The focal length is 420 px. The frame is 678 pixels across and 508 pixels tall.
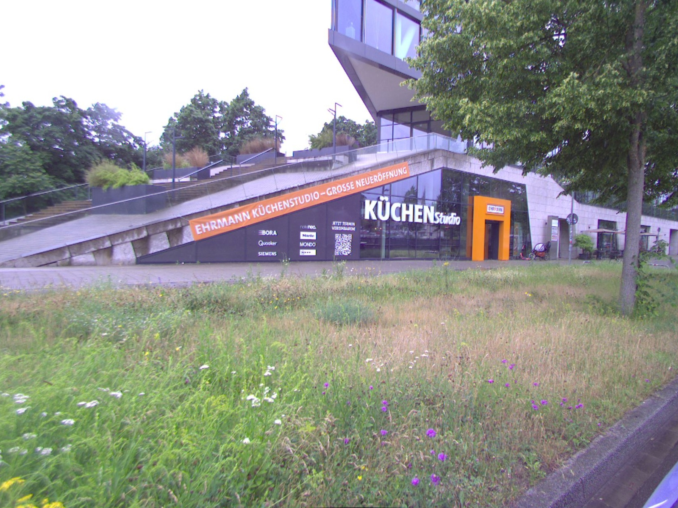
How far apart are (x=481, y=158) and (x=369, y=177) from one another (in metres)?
11.2

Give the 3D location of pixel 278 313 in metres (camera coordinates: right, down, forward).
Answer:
(-0.87, 0.83, 6.15)

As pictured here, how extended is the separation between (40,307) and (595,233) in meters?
44.1

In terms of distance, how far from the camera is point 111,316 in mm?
5033

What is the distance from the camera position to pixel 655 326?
601 centimetres

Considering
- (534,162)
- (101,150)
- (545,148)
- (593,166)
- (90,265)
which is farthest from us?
(101,150)

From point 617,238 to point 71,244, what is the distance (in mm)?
50951

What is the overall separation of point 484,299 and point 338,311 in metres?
3.90

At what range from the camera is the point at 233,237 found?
17.4 metres

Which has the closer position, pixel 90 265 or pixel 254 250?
pixel 90 265

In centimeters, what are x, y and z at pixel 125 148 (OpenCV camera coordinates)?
(-2069, -986, 4173)

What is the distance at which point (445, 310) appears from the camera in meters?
7.32

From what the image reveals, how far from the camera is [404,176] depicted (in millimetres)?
22537

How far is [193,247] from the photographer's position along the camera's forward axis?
16513mm

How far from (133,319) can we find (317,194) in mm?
14916

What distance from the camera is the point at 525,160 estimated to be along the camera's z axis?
32.6ft

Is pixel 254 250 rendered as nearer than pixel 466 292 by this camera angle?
No

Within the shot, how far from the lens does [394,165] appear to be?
22141 mm

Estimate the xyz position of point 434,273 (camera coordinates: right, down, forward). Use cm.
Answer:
(278, 55, 1203)

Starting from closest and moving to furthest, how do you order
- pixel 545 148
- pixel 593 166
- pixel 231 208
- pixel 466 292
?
pixel 593 166 < pixel 466 292 < pixel 545 148 < pixel 231 208

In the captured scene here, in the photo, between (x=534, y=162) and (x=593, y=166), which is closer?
(x=593, y=166)

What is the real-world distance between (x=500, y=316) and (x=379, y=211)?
50.2 feet

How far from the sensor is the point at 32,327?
5082 millimetres
